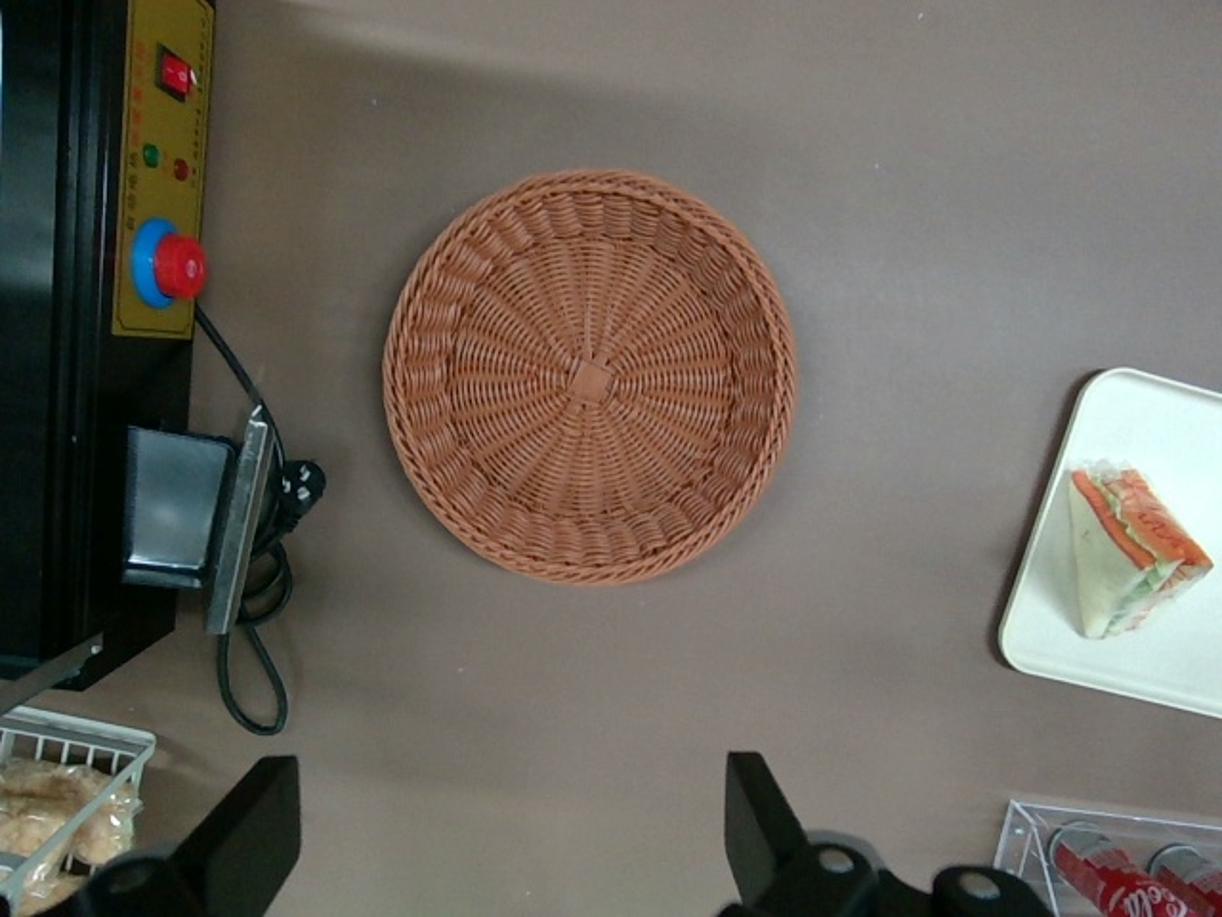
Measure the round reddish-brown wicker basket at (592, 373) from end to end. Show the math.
True size: about 29.1 cm
Edges: (589, 170), (589, 583)
Size in pixels = 583 - 170 = 413 px
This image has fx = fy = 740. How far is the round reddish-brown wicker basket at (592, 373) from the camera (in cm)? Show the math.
Depth = focal length * true size / size in pixels = 740 * 29.1 / 413 = 52.1 cm
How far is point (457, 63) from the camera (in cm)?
54.0
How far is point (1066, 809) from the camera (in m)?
0.652
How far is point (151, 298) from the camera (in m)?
0.471
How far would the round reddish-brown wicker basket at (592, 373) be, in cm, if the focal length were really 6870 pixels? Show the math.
Depth = focal length * true size / size in pixels = 6870 * 29.1 / 413 = 484.1 cm
